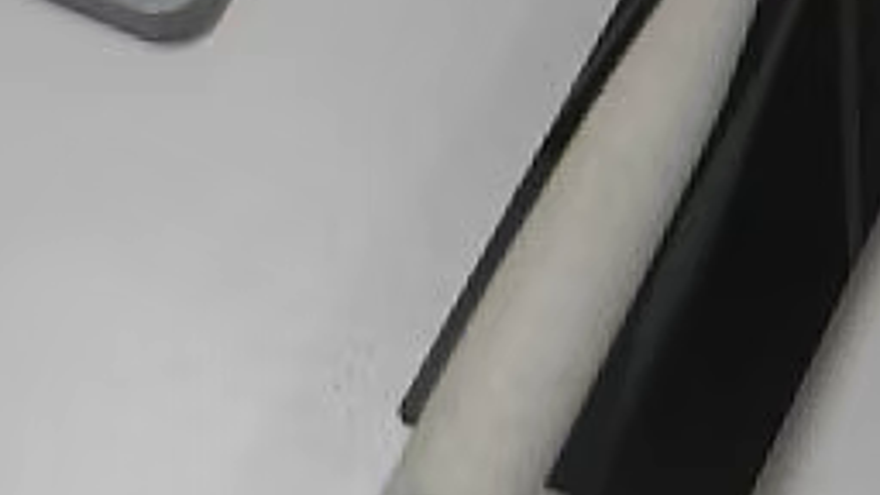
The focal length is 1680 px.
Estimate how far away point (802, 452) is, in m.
0.38
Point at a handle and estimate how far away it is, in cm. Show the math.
Pixel: (537, 338)
Endpoints: (517, 239), (634, 298)
Span in pixels = √((634 - 517)² + (298 - 239)²) = 131 px
True span ≈ 1.9 cm
Distance = focal length · true span / span in pixels = 1680 · 1.9 / 131 = 24.4 cm
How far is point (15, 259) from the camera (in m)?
0.39
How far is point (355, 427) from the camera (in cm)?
37.7
